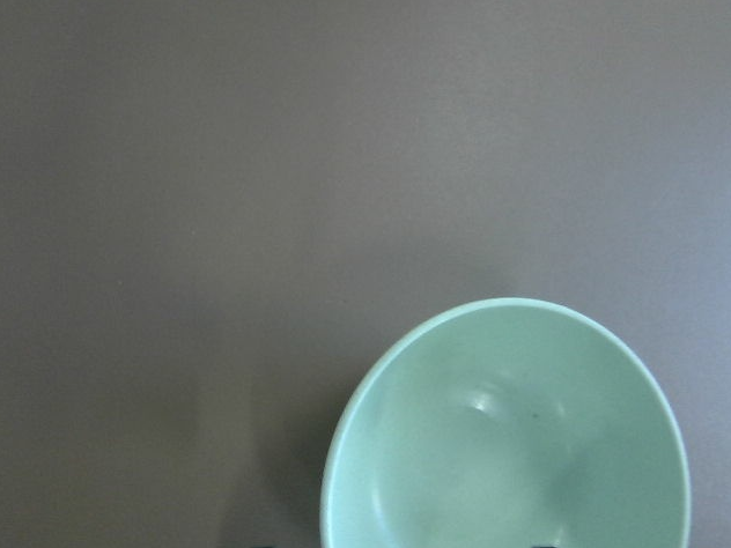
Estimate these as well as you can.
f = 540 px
Distance of pixel 97,457 from the lens? A rough figure will do.
Answer:
0.19 m
Would pixel 61,192 be more than 0.4 m from the camera in this shot?
Answer:
No
Say the depth of pixel 413,95. A rough figure will do.
Answer:
0.25 m
Quick check: how far is pixel 558,367 from pixel 228,350? A rough figure will do.
Answer:
0.13 m
Give me the depth of pixel 228,350. A rough figure will do.
Answer:
0.21 m
From where the camera is, is pixel 157,252 the more distant one compared to pixel 590,31?
Answer:
No
